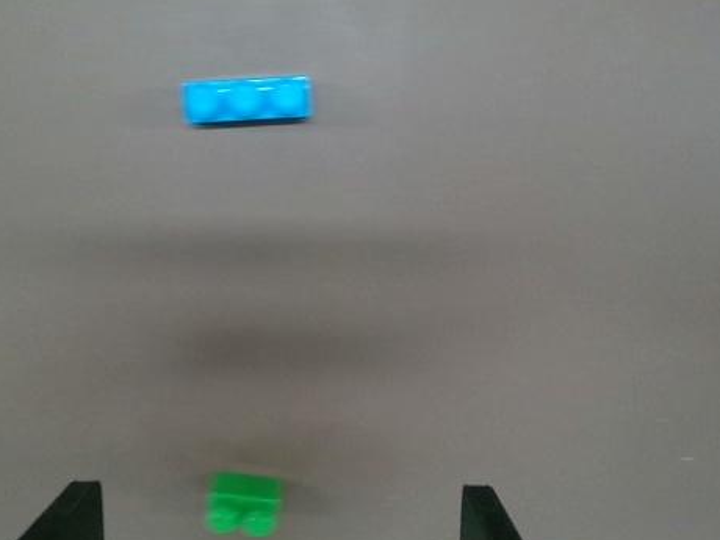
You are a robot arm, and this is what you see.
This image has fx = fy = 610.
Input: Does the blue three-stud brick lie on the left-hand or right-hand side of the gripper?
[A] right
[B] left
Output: B
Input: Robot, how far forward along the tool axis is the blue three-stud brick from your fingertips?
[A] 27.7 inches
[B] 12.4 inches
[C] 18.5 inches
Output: B
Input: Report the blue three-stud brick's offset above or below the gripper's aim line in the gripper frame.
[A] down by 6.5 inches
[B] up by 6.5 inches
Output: B
